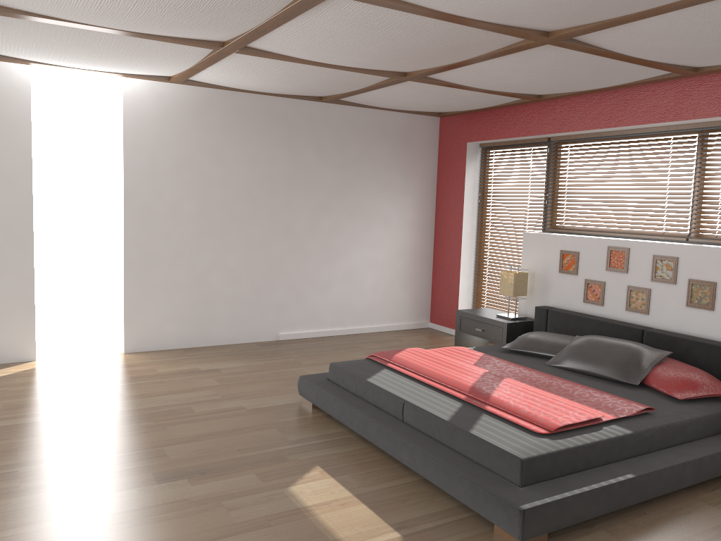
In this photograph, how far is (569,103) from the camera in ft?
18.0

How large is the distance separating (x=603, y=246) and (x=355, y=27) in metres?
2.87

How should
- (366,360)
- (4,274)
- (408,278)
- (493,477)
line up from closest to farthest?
(493,477)
(366,360)
(4,274)
(408,278)

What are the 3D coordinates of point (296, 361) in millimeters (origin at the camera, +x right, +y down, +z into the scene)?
(-564, 807, 5526)

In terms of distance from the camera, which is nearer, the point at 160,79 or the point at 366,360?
the point at 366,360

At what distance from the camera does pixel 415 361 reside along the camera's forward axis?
421 centimetres

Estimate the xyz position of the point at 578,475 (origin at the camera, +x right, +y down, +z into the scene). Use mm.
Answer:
(1013, 954, 2903)

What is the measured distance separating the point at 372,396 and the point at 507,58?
2304mm

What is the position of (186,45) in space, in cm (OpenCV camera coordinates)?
(-109, -142, 394)

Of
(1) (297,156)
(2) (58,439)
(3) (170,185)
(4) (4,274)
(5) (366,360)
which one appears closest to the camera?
(2) (58,439)

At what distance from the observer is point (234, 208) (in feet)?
19.6

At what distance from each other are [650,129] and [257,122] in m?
3.47

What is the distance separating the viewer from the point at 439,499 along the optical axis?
9.93 ft

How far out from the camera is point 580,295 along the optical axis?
530cm

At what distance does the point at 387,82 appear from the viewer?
491cm

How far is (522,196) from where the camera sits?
624cm

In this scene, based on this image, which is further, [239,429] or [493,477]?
[239,429]

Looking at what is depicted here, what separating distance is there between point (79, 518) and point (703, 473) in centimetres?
301

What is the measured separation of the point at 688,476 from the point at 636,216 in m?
2.64

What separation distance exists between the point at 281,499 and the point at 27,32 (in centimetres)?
308

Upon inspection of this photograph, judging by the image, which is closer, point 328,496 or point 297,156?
point 328,496

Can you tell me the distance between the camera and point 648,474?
2965 millimetres

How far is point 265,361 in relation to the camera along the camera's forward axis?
217 inches
